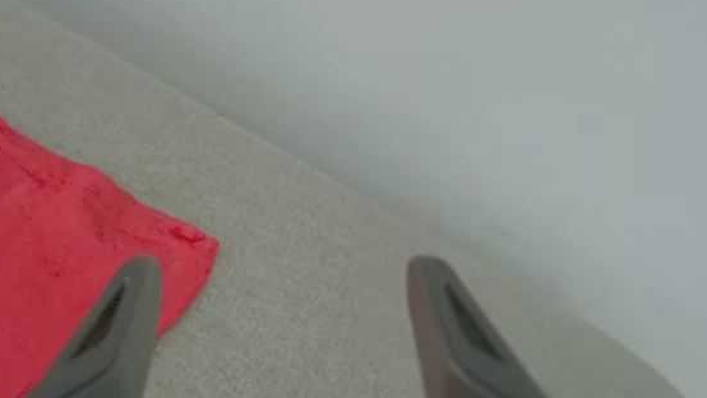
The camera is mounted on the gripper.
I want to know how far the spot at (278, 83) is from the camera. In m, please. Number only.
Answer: 0.548
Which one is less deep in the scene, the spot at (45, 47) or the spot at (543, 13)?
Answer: spot at (45, 47)
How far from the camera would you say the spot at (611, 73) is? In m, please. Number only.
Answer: 0.444
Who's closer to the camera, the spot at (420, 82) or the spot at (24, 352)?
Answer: spot at (24, 352)
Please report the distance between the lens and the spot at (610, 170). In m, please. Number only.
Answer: 0.498
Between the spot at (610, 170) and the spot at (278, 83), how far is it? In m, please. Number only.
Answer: 0.275
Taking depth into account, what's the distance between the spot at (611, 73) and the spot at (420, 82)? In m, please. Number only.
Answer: 0.134
